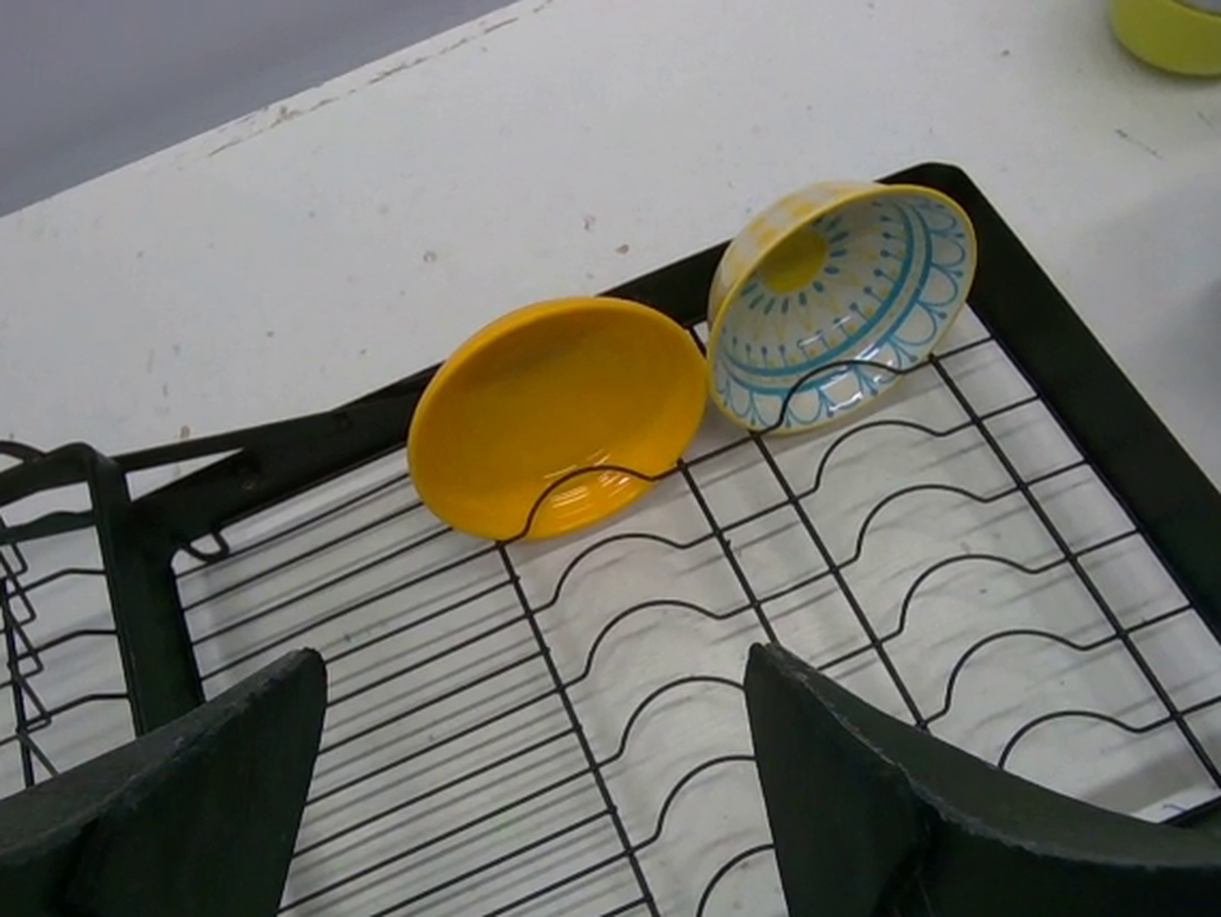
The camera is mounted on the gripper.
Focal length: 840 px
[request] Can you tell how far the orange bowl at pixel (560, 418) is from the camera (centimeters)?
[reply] 35.6 centimeters.
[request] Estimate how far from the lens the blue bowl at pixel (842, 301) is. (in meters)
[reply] 0.388 meters.
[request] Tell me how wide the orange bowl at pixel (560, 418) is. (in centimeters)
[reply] 12.4 centimeters.
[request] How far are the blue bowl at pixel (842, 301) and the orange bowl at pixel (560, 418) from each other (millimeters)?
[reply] 147 millimeters.
